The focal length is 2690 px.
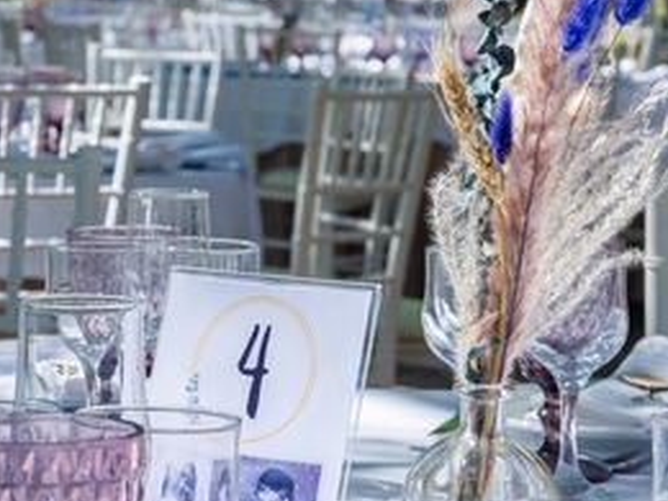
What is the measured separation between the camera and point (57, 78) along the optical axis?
611 centimetres

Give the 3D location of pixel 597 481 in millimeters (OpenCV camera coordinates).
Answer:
(222, 195, 2271)

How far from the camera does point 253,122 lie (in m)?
8.16

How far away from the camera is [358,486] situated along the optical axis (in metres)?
2.22

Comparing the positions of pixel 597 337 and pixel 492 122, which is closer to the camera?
pixel 492 122

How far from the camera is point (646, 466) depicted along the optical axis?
2359mm

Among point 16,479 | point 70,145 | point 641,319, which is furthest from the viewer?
point 641,319

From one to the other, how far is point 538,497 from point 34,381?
0.33 metres

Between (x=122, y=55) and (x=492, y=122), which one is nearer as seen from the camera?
(x=492, y=122)

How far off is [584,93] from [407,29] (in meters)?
8.48

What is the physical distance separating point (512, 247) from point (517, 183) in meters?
0.05

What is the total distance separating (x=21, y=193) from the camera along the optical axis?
3.97 metres

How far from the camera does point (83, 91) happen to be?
15.2 feet

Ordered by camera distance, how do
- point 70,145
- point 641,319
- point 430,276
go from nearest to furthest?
point 430,276, point 70,145, point 641,319

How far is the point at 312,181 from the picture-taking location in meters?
5.92

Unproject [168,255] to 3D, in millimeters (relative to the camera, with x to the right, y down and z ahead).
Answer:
(-127, 4, 2069)

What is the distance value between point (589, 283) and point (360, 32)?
343 inches

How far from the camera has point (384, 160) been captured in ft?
19.9

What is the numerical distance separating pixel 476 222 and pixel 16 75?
467cm

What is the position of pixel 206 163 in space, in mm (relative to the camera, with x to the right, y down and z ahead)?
(-288, -197, 6095)

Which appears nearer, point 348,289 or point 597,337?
point 348,289

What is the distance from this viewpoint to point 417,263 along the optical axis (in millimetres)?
8846

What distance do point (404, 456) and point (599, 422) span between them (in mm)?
217
